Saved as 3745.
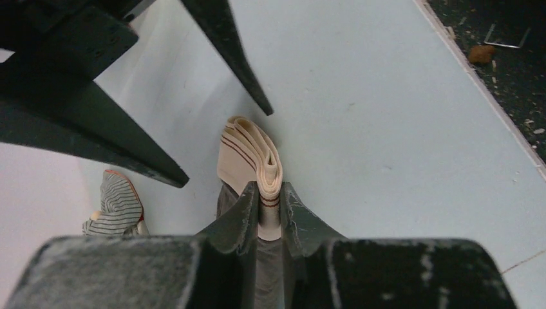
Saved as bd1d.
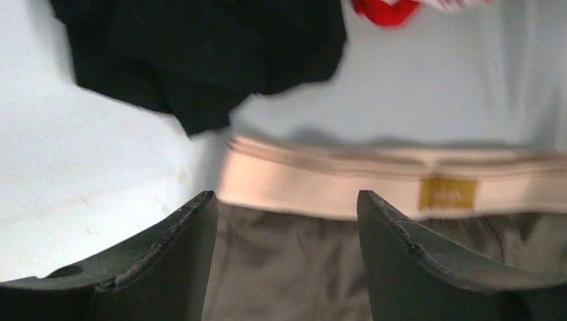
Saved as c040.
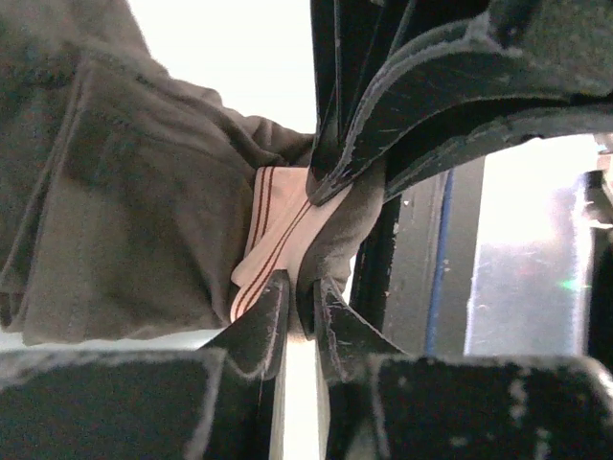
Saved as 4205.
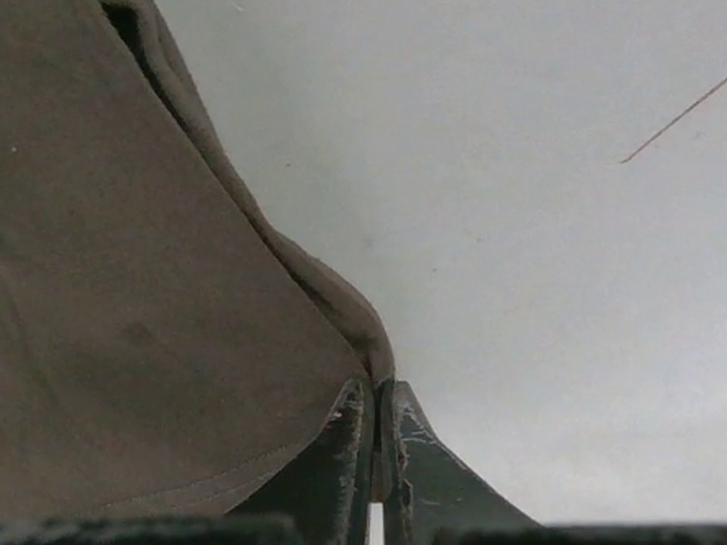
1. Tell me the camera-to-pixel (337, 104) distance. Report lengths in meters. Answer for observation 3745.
0.156m
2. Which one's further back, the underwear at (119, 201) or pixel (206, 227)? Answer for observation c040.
pixel (206, 227)
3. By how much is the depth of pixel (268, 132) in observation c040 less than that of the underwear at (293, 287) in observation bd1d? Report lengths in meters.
0.059m
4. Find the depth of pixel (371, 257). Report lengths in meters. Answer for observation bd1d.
0.121m
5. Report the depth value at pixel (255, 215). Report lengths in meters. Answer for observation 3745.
0.097m
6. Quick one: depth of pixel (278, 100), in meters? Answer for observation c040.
0.203m
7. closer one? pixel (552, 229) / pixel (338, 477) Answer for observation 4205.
pixel (338, 477)
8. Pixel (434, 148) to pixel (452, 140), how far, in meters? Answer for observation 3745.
0.008m
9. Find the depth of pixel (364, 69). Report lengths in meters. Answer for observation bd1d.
0.228m
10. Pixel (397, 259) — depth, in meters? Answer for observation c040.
0.274m
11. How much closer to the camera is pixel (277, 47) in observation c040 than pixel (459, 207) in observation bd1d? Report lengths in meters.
0.070m
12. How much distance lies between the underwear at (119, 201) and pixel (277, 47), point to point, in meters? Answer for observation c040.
0.116m
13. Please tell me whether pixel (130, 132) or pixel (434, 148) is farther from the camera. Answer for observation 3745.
pixel (130, 132)
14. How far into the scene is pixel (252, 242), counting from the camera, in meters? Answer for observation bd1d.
0.223m
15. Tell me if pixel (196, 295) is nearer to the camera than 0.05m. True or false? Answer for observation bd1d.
false
